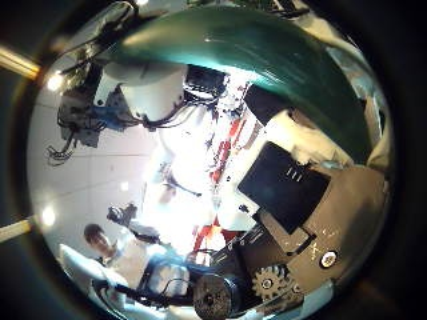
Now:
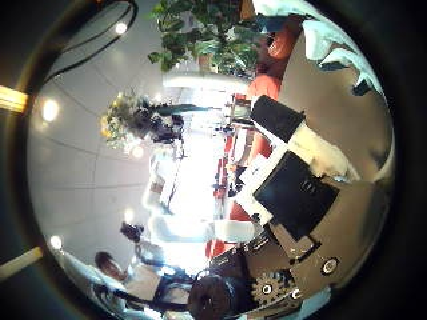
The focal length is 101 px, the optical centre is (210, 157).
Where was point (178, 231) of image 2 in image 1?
[180, 212]
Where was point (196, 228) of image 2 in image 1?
[200, 211]
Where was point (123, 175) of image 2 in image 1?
[123, 145]
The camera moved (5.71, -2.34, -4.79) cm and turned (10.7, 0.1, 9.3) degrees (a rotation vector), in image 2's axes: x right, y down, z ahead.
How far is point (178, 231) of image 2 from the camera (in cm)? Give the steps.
Same point in image 1: (180, 212)
Lens distortion: too large to triangulate
Estimated depth ≈ 33.7 cm
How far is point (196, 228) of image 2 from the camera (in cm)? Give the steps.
Same point in image 1: (200, 211)
Lens distortion: too large to triangulate
Estimated depth ≈ 35.9 cm
